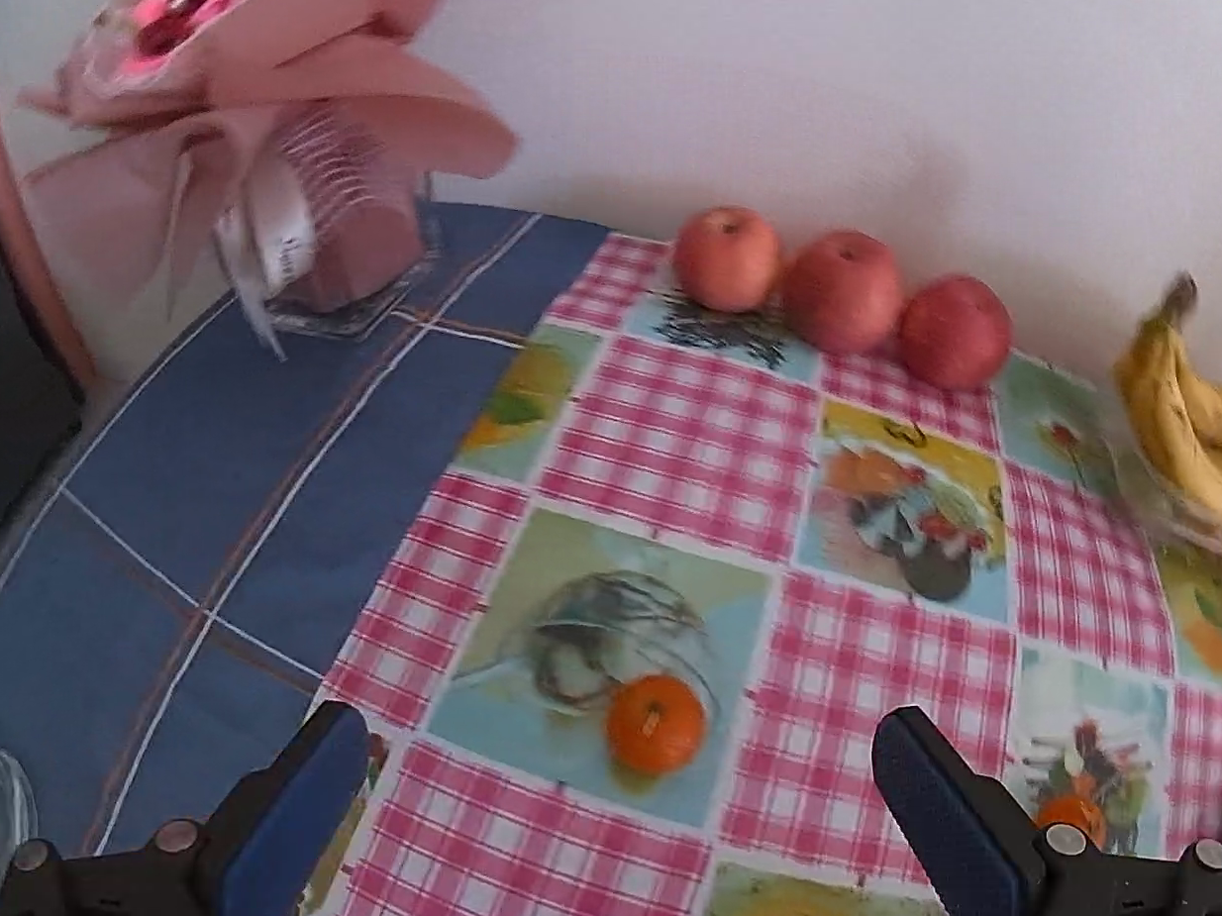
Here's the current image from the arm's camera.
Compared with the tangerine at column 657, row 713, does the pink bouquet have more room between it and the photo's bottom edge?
yes
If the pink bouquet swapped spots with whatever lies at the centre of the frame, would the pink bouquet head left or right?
right
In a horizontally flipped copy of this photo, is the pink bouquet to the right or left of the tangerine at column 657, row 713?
right
